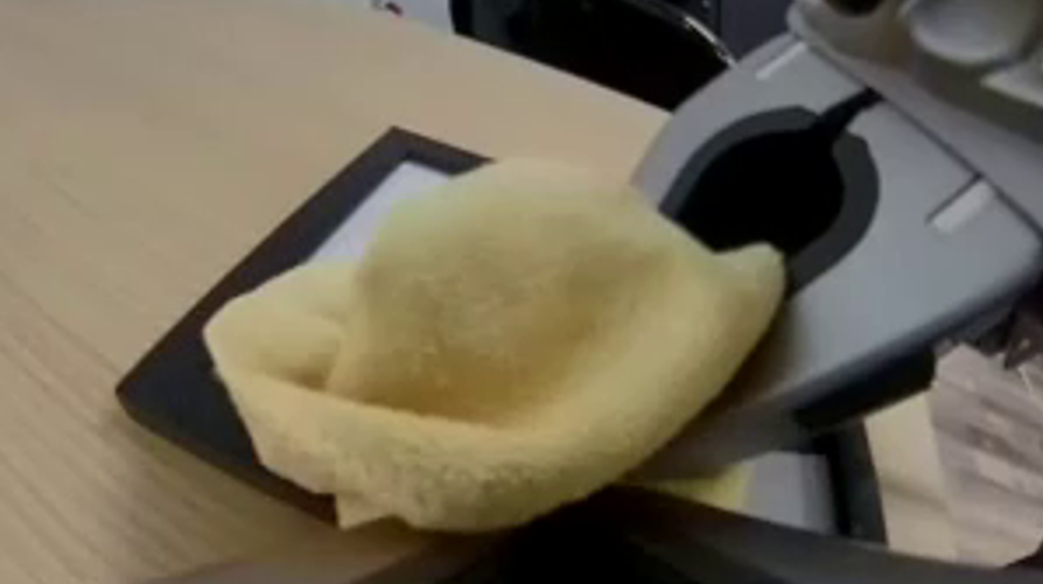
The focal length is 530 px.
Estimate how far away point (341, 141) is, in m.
0.23
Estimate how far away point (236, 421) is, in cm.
11.4
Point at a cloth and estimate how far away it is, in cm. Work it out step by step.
Location: (481, 340)
Opposite edges: (430, 187), (590, 494)
Span in pixels = √((590 − 430)² + (494 − 187)²) = 346 px
Physical span ≈ 5.4 cm
Depth = focal length × physical span / span in pixels = 530 × 5.4 / 346 = 8.3 cm
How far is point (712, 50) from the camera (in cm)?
49.2
